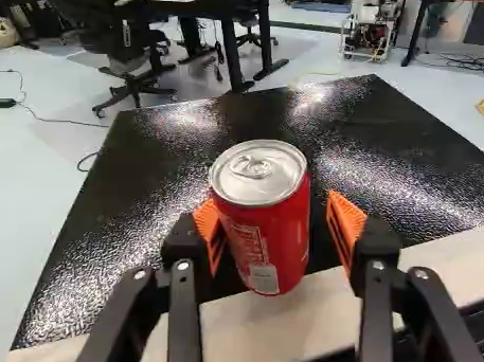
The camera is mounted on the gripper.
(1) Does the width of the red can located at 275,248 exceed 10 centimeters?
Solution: no
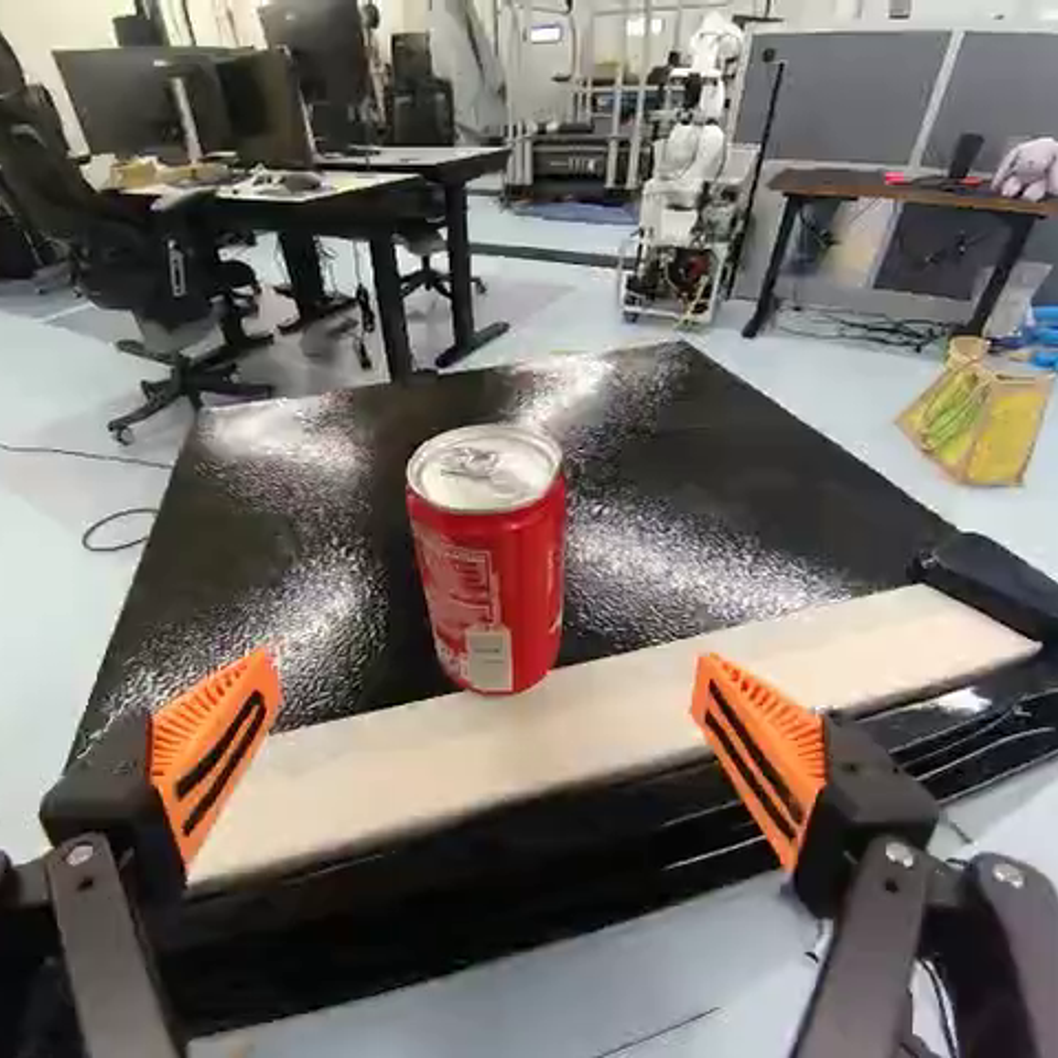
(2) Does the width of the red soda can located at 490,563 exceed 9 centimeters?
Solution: no
